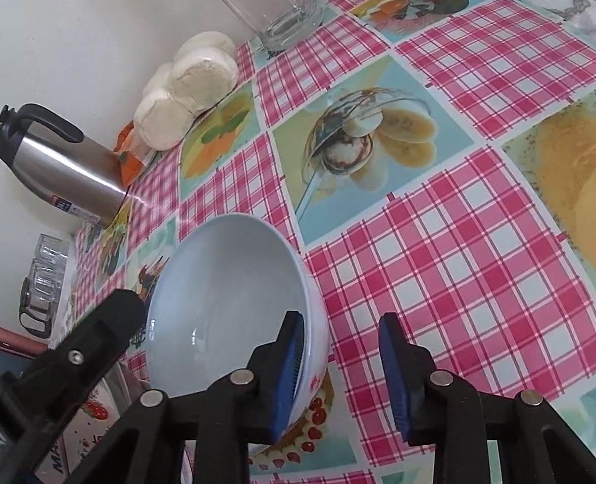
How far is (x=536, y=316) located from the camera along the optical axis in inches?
3.75

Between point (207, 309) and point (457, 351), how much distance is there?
136 mm

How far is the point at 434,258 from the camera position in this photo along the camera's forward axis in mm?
133

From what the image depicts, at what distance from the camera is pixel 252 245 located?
15.0 centimetres

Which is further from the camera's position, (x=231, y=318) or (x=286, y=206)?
(x=286, y=206)

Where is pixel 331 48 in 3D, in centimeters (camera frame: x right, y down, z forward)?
(2.6, -18.1, 24.2)

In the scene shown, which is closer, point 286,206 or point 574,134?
point 574,134

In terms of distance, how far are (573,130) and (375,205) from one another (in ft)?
0.402

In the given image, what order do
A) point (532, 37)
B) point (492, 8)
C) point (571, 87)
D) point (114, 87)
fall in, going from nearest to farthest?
point (571, 87), point (532, 37), point (492, 8), point (114, 87)

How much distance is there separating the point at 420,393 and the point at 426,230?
0.091 m

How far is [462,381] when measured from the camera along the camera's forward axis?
67 millimetres

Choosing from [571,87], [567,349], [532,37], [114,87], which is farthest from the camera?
[114,87]

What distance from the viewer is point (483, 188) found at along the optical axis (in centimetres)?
12.7

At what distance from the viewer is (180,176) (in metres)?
0.315

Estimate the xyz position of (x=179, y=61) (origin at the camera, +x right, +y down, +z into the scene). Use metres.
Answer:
(-0.146, -0.208, 0.292)

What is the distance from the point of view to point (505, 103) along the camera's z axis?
0.130 meters

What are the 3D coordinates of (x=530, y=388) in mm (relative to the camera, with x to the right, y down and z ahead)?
(93, 62, 87)

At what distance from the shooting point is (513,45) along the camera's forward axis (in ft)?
0.444

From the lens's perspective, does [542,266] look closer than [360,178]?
Yes

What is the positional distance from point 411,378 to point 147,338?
0.474ft

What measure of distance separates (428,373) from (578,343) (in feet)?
0.255

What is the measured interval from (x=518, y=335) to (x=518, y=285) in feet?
0.072

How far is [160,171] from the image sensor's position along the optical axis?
0.359 m
